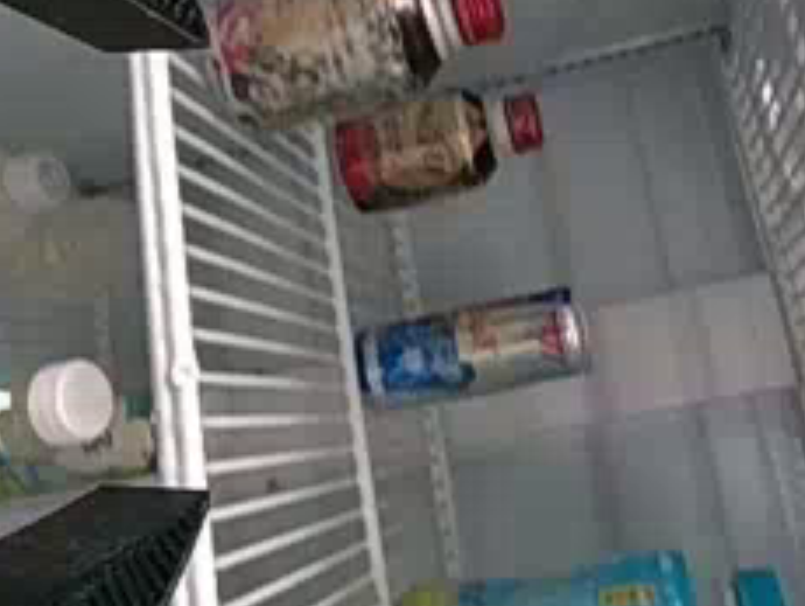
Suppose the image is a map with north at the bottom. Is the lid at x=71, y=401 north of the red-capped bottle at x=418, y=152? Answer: Yes.
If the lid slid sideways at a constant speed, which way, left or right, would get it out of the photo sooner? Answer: Left.
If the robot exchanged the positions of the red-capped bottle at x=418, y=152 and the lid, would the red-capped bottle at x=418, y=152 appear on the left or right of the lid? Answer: Left.
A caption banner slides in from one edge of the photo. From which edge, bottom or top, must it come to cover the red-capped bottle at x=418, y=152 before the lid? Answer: Top.
